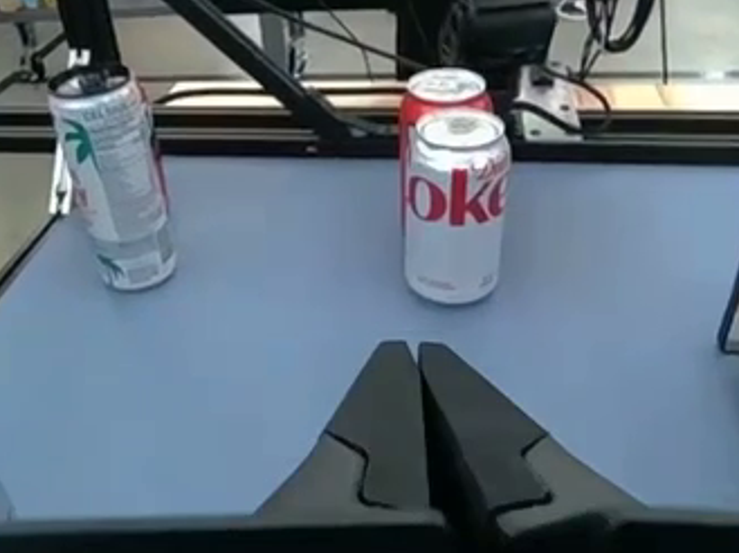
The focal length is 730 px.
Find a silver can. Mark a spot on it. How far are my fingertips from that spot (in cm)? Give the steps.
Where the fingertips would meet: pixel (414, 377), depth: about 10.9 cm
Silver can: pixel (97, 95), depth: about 45.4 cm
Forward = object depth - fingertip depth = 45.4 - 10.9 = 34.5 cm
Right of the fingertips: about -16.4 cm
Down from the fingertips: about -11.7 cm
Straight-line distance = sqrt(forward^2 + right^2 + down^2) = sqrt(34.5^2 + (-16.4)^2 + (-11.7)^2) = 40.0 cm
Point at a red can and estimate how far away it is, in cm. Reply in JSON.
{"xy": [448, 88], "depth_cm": 49.8}
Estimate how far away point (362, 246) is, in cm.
57.0
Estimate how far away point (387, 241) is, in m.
0.574
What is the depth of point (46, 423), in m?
0.438
